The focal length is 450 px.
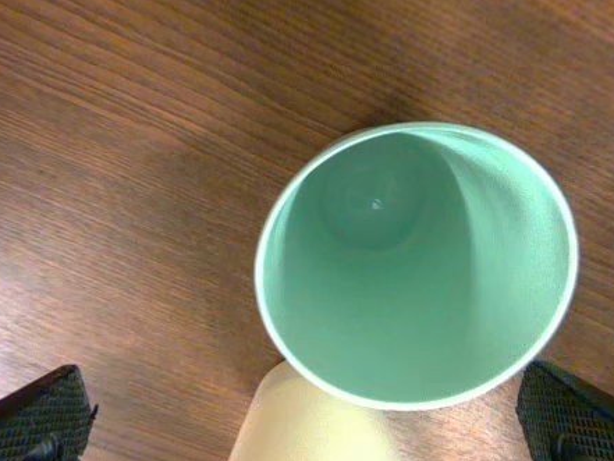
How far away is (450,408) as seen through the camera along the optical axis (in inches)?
8.73

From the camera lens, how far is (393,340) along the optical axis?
14.4 cm

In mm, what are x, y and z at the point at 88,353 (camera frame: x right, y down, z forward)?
(-105, 59, 216)

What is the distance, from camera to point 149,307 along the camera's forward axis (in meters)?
0.209

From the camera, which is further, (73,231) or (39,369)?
(39,369)

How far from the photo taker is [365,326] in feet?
0.494

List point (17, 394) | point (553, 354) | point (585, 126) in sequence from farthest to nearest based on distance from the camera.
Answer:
point (553, 354) > point (585, 126) > point (17, 394)

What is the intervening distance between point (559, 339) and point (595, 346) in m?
0.018

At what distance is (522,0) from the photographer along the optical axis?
169 mm

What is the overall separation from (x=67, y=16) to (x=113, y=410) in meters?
0.181

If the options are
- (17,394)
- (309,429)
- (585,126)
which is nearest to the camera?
(17,394)

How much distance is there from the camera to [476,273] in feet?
0.484

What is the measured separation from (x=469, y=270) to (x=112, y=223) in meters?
0.148

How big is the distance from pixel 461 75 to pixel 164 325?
16.8 centimetres

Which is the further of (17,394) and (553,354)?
(553,354)

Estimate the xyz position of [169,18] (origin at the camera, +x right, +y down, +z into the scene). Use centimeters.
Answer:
(-5.3, -8.2, 17.3)

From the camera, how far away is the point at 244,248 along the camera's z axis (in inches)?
7.85

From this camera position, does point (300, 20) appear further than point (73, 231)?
No

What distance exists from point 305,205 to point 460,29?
3.56 inches

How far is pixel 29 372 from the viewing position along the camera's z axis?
0.220 m

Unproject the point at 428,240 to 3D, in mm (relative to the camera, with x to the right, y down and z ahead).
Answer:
(48, 4, 180)

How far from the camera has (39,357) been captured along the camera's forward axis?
217 millimetres

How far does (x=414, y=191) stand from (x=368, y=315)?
0.059 metres
